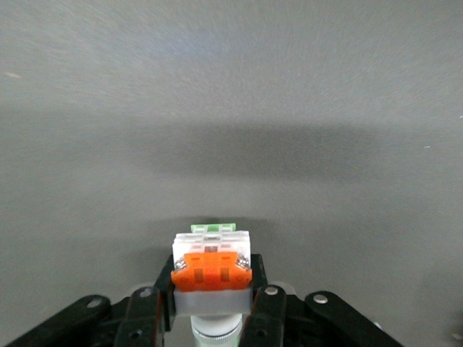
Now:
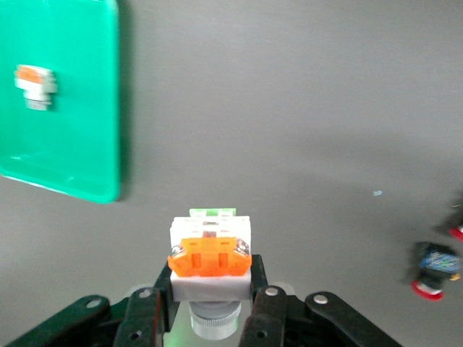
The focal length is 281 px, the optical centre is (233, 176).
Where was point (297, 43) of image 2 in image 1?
[84, 80]
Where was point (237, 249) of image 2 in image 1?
moved
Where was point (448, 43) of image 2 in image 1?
[395, 60]
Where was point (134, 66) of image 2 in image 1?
out of view
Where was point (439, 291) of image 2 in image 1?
out of view
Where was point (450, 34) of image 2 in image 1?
[396, 41]
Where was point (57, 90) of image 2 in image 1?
out of view
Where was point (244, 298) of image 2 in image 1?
moved
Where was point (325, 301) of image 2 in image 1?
on the gripper
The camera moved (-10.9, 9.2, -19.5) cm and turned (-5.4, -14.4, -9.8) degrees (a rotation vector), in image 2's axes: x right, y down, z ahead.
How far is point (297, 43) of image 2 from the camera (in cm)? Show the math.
Match in image 1: (84, 80)
Lens distortion: small
Without the rotation = (84, 80) rotated by (5.4, 14.4, 9.8) degrees = (180, 42)
Disparity in x = 180 - 297 = -117 px
Pixels from centre = 180 - 233 = -53 px
Depth = (focal length * move right - pixels from centre * move ahead) / disparity = (281 * (-10.9) - (-53) * (-19.5)) / (-117) = (-3062.9 - 1033.5) / (-117) = -4096.4 / (-117) = 35.0 cm
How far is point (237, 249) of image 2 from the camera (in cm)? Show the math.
Match in image 1: it moved, so can't triangulate
Estimated depth ~ 12.4 cm
